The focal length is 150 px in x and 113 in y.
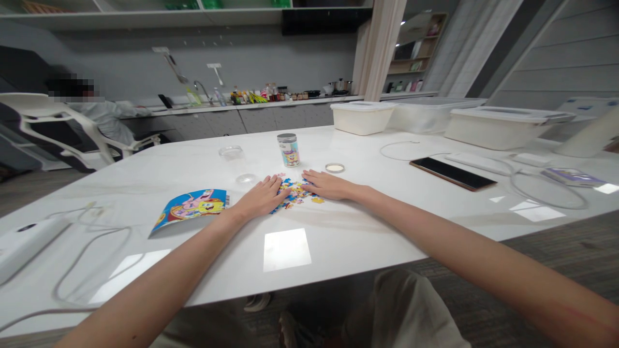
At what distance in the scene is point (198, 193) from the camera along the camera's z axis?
0.333m

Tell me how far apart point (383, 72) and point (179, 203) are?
7.451ft

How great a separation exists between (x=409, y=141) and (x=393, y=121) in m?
0.199

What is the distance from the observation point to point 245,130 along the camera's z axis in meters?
2.022

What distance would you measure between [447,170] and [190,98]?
9.277 ft

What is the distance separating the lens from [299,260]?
6.394 feet

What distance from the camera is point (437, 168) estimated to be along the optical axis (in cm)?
40.3

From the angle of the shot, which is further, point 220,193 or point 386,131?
point 386,131

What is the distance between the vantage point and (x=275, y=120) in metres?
1.971

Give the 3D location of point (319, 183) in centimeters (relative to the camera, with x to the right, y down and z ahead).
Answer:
(2.7, 2.5, 34.0)

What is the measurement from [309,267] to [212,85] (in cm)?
340.2

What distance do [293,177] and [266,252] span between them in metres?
2.172

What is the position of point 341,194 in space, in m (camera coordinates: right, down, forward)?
(0.068, 0.053, 0.298)

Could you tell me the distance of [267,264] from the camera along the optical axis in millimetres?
1831

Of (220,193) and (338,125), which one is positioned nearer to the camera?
(220,193)

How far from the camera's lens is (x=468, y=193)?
316 mm

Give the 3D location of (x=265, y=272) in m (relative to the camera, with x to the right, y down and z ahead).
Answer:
(-0.486, 1.520, 1.753)

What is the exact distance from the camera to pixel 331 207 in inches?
11.99

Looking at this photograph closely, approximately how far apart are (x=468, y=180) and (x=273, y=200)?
44.7cm

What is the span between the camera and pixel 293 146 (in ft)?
1.375
